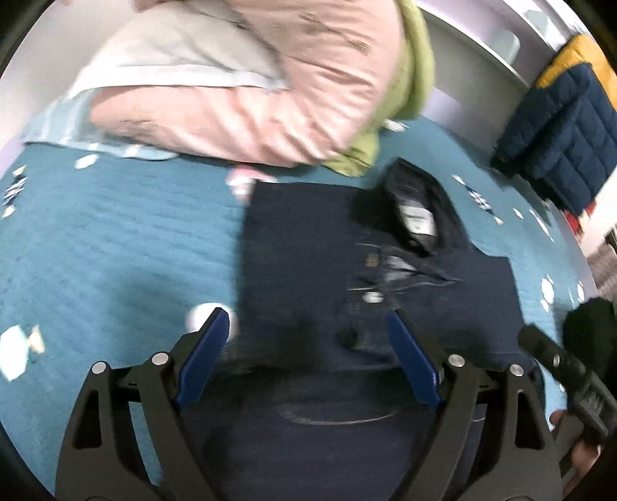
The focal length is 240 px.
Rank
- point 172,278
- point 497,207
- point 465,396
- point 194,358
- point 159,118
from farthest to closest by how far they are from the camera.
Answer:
point 497,207 → point 159,118 → point 172,278 → point 194,358 → point 465,396

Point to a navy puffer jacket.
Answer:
(559, 139)

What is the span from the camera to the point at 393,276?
260mm

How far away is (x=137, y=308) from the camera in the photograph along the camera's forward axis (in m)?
0.169

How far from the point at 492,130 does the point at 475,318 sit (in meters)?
0.937

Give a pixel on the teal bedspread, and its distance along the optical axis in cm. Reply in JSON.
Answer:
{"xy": [116, 251], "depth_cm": 19.7}

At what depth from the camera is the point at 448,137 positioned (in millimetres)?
690

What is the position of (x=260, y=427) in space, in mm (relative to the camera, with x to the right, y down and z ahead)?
(-39, 141, 145)

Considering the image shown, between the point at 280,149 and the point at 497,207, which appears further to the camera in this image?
the point at 497,207

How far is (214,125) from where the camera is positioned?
0.252 metres

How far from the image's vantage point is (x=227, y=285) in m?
0.215

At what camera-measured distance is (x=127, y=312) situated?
16.4 centimetres

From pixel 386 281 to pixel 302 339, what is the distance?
118mm

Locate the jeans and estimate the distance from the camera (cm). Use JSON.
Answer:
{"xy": [309, 270], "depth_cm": 23.8}

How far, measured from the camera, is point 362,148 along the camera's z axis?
356 millimetres

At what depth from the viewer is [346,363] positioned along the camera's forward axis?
18.8cm

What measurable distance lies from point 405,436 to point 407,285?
168mm

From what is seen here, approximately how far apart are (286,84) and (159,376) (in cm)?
32.0

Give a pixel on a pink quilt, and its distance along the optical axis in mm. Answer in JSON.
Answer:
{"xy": [251, 100], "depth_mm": 244}

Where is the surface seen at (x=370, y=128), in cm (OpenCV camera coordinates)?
(10.4, -20.5, 35.3)
